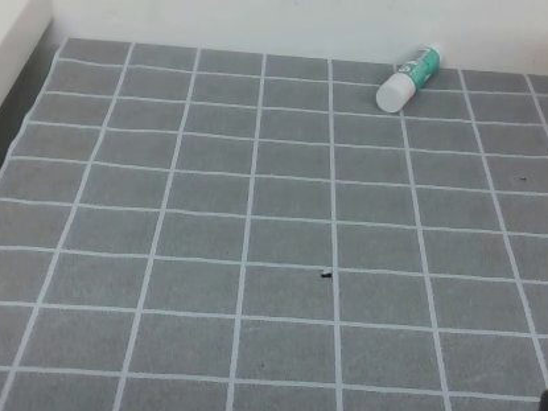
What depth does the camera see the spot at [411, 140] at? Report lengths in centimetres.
49.9 cm.
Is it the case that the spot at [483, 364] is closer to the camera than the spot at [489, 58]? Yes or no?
Yes.
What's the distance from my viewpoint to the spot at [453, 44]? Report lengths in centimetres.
56.7 cm.
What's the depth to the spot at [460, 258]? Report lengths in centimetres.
41.5 cm.
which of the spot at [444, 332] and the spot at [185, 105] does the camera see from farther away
The spot at [185, 105].
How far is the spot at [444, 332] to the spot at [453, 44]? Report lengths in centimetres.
26.4 cm.
